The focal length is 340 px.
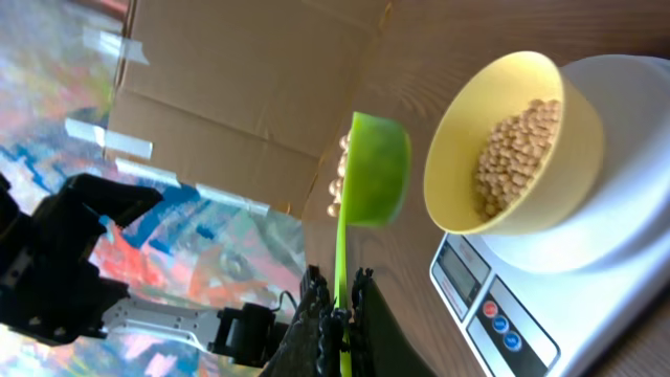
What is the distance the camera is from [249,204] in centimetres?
107.7

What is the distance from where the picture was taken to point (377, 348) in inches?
2.37

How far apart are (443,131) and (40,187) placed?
118.7 centimetres

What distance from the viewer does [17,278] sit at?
0.27m

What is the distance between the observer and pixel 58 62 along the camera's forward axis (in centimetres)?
87.5

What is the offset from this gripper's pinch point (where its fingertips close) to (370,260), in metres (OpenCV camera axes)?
(0.057, 0.074, 0.411)

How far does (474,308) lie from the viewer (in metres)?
0.26

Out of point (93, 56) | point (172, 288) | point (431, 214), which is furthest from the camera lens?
point (172, 288)

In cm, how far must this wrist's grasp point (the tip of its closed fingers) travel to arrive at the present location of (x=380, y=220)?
3.9

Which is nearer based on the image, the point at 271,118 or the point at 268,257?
the point at 271,118

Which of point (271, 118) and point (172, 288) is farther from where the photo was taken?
point (172, 288)

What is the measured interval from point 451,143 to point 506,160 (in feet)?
0.14

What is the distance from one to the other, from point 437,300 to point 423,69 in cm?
36.7

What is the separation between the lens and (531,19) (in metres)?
0.34

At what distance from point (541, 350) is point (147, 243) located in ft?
3.76

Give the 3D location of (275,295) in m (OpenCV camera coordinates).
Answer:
(-0.202, 0.394, 1.225)

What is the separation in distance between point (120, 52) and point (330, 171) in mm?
625

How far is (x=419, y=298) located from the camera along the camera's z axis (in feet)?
1.19

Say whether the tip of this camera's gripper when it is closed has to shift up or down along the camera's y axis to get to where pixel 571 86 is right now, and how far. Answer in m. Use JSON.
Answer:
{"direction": "up", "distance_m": 0.086}

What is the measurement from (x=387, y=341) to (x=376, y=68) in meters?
0.81

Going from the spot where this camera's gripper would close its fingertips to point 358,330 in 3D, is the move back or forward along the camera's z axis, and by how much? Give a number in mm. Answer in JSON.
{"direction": "back", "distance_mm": 25}

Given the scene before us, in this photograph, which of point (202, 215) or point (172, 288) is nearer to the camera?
point (202, 215)

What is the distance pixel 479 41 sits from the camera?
0.41 meters

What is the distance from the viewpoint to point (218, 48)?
2.908 feet

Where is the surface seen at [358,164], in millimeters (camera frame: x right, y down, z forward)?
(9, -7, 115)

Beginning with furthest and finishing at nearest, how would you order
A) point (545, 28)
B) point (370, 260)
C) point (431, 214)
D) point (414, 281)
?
point (370, 260) → point (414, 281) → point (545, 28) → point (431, 214)

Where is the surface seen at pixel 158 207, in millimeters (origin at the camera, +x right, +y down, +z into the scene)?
(-537, 65, 1048)
